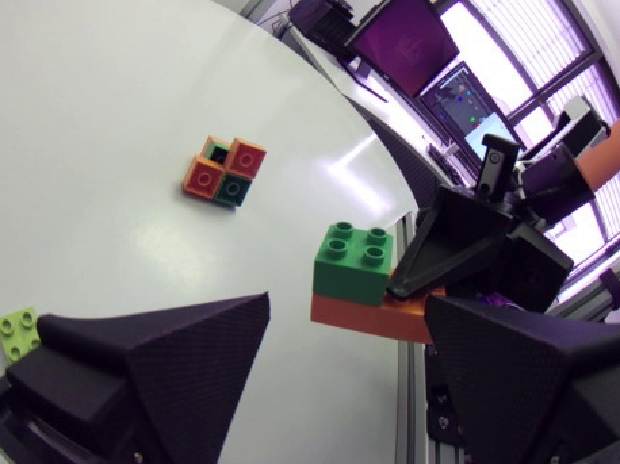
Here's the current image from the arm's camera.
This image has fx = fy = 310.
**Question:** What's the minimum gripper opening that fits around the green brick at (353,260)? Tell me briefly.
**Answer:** The green brick at (353,260) has a width of 3.0 centimetres.

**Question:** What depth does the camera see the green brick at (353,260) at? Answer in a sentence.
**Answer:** Judging by eye, the green brick at (353,260) is 12.7 centimetres from the camera.

